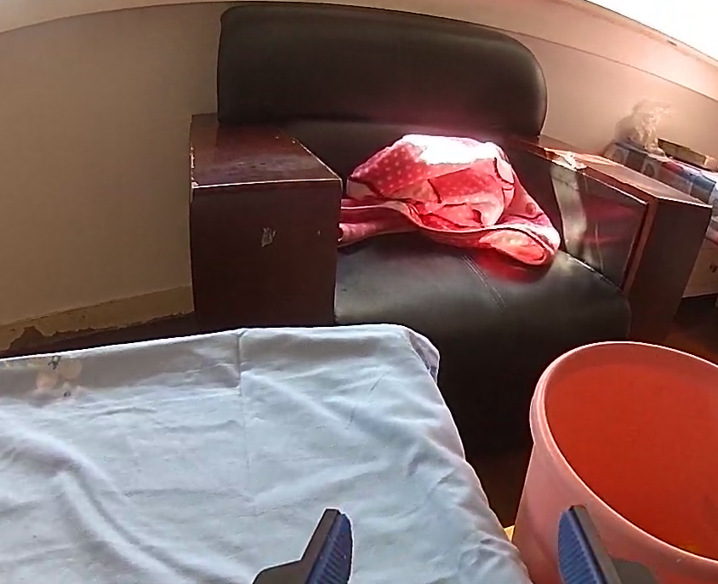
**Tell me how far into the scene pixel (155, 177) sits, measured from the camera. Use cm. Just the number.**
120.0

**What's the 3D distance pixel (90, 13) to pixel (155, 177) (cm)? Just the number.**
44.8

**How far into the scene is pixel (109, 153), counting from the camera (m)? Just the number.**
1.124

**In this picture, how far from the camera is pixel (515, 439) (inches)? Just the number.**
35.2

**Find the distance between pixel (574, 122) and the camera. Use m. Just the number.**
1.591

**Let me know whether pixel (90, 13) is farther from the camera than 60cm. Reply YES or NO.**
YES.

